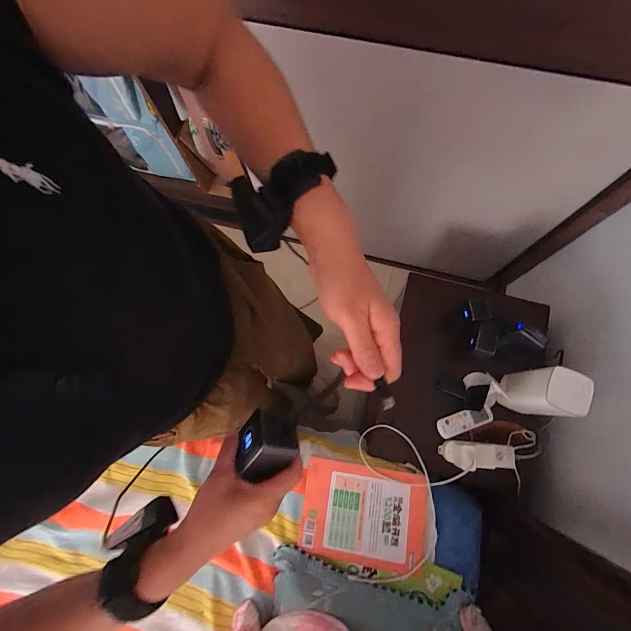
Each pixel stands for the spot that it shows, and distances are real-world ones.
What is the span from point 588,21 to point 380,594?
1.135m

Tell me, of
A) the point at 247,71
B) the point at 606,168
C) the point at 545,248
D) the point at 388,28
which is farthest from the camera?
the point at 545,248

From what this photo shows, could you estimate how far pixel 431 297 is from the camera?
0.879 m

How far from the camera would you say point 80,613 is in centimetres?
28.8

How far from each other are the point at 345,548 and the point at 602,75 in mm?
1068

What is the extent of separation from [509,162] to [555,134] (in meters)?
0.114

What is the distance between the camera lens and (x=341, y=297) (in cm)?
26.9

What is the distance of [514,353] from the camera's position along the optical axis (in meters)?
0.833

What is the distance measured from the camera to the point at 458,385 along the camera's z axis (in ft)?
2.756

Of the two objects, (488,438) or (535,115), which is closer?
(535,115)

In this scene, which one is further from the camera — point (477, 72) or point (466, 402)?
point (466, 402)

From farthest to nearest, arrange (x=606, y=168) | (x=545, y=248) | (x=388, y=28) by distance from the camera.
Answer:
(x=545, y=248) → (x=606, y=168) → (x=388, y=28)

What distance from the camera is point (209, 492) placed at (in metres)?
0.331

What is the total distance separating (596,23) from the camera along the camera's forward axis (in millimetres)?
507

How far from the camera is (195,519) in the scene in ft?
1.039

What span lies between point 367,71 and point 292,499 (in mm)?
969

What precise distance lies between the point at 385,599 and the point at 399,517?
0.160 metres

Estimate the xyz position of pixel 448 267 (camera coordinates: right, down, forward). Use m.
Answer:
(0.556, -0.198, 1.328)

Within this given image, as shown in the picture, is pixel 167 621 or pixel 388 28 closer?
pixel 388 28

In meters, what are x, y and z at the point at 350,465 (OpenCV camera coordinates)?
(0.085, 0.367, 0.779)

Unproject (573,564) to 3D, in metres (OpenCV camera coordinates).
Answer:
(0.420, 0.405, 0.508)

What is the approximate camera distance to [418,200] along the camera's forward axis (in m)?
0.995

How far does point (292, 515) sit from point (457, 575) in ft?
1.266
